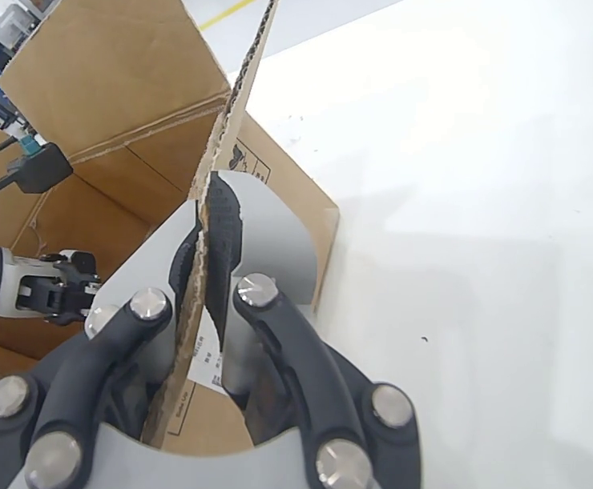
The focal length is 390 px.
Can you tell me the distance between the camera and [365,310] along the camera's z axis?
32.1 centimetres

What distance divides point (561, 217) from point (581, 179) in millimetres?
30

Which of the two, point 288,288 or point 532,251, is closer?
point 288,288

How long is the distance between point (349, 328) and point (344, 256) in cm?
6.3

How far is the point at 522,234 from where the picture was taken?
28.8cm

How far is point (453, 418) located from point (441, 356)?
37mm

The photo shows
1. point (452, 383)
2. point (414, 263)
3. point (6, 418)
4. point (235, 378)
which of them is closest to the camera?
point (6, 418)

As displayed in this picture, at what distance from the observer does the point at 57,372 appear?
0.07 meters

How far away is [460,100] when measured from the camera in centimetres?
36.0

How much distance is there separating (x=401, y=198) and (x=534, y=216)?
3.72 inches

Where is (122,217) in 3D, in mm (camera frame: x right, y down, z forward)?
(-210, -30, 433)

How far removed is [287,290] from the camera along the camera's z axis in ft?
0.31

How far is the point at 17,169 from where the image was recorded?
0.26m

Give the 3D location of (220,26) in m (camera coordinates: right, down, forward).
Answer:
(-0.490, -1.442, 2.375)

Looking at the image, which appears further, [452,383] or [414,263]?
[414,263]

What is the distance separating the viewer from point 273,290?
0.09m

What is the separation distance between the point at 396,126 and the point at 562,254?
0.18 m

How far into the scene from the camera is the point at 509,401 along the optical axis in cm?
25.1

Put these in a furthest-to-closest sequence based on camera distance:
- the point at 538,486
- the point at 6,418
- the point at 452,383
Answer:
1. the point at 452,383
2. the point at 538,486
3. the point at 6,418

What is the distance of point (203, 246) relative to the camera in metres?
0.11

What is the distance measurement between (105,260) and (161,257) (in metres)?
0.39

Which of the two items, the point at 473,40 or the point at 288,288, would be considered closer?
the point at 288,288

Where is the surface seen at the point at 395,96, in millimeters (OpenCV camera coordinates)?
(98, -149, 404)
